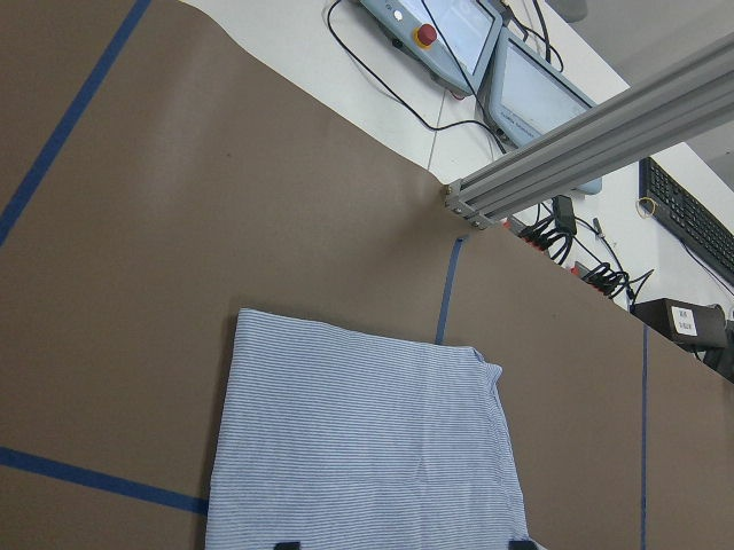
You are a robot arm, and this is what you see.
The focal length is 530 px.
the spot at pixel (540, 281) / the spot at pixel (78, 234) distance (centimetres) = 54.8
estimated depth of the spot at pixel (78, 234) (centimetres) = 39.6
farther from lens, the spot at pixel (568, 461) or the spot at pixel (512, 55) = spot at pixel (512, 55)
